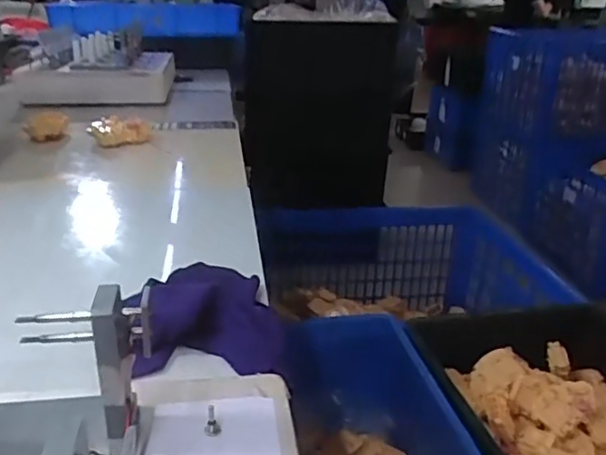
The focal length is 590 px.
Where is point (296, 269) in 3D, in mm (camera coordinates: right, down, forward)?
(-19, 125, 1737)

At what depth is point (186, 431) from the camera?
311 millimetres

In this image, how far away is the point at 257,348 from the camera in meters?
0.476

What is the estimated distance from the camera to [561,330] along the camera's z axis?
3.863 feet

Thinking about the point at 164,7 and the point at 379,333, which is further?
the point at 164,7

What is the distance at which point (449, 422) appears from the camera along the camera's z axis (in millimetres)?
893

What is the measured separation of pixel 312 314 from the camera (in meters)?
1.658

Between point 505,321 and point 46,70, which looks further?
point 46,70

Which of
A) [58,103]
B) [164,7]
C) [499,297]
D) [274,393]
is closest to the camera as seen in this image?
[274,393]

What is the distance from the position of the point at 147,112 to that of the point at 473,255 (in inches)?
43.75

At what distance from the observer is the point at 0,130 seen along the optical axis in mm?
1242

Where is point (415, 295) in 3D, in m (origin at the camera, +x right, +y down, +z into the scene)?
(0.361, 0.217, 1.904)

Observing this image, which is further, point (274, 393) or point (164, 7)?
point (164, 7)

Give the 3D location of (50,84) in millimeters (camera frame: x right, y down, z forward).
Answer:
(-555, -313, 1282)

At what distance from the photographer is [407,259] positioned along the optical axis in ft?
6.090

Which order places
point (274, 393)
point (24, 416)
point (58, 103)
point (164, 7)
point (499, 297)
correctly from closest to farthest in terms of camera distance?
point (24, 416) < point (274, 393) < point (58, 103) < point (499, 297) < point (164, 7)

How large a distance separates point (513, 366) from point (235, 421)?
90.3cm

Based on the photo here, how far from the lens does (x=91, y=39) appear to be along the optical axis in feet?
4.771

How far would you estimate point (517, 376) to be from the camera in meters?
1.088

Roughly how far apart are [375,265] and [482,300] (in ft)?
1.185

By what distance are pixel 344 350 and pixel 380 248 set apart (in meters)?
0.844

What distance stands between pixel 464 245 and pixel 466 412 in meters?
1.033

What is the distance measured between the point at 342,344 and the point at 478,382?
0.908ft
